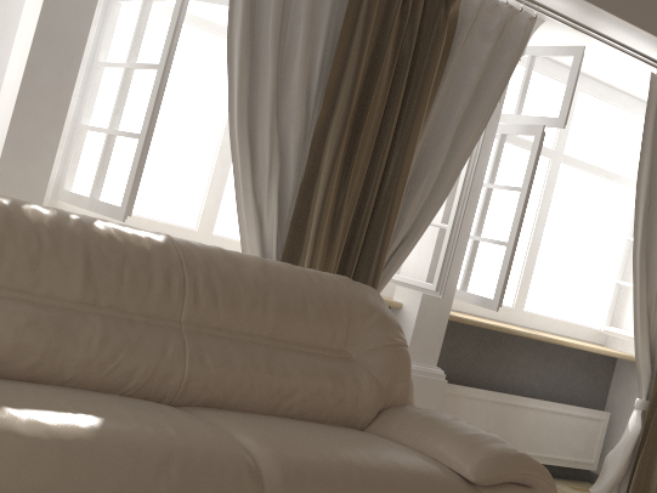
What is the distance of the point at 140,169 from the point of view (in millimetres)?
3964

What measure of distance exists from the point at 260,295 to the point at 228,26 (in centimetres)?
116

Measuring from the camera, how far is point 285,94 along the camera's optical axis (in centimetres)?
411

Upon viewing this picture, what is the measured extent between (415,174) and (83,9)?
1533 millimetres

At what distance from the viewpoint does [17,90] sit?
388 cm

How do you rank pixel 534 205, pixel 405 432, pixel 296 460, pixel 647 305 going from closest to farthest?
pixel 296 460 < pixel 405 432 < pixel 647 305 < pixel 534 205

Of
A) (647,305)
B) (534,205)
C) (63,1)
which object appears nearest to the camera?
(63,1)

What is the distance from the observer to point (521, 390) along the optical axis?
6.11 metres

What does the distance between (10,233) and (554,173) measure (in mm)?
3964

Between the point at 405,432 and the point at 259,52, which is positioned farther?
the point at 259,52

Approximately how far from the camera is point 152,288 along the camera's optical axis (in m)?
3.06

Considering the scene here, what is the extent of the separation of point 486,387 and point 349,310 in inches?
103

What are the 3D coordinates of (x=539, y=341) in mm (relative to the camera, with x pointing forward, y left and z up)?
(6139, -1194, -536)

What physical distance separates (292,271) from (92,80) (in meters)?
1.52

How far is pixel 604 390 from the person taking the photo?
21.4ft

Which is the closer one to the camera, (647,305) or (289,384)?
(289,384)

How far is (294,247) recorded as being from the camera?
415 centimetres

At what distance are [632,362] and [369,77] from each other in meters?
3.09

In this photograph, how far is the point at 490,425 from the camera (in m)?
5.86

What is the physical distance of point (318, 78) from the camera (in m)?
4.15

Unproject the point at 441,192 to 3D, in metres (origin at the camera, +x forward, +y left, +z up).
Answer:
(4.61, -0.48, 0.23)

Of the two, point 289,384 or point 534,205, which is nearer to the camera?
point 289,384

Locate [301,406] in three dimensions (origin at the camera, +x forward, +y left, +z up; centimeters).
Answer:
(328, 8, -48)
